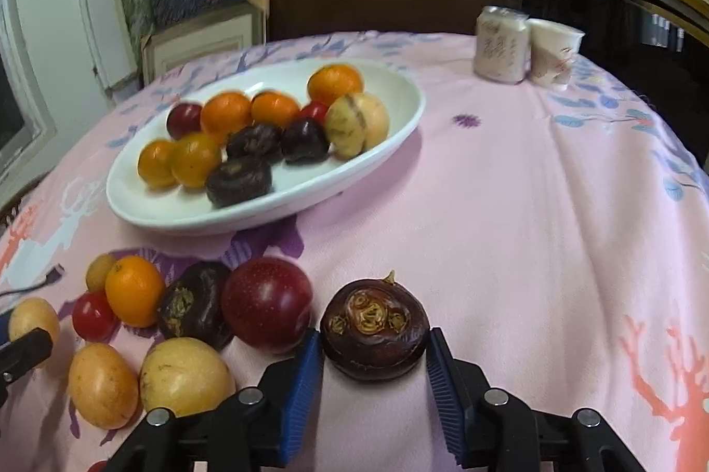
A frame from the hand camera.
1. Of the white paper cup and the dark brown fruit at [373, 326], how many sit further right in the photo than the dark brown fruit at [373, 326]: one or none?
One.
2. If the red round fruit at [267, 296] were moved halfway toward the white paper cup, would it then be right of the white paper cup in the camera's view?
No.
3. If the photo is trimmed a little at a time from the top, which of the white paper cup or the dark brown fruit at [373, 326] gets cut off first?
The white paper cup.
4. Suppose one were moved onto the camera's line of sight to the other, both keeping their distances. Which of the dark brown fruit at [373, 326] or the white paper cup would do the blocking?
The dark brown fruit.
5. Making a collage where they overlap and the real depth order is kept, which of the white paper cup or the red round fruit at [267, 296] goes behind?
The white paper cup.
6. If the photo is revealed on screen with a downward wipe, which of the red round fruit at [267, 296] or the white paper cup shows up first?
The white paper cup.
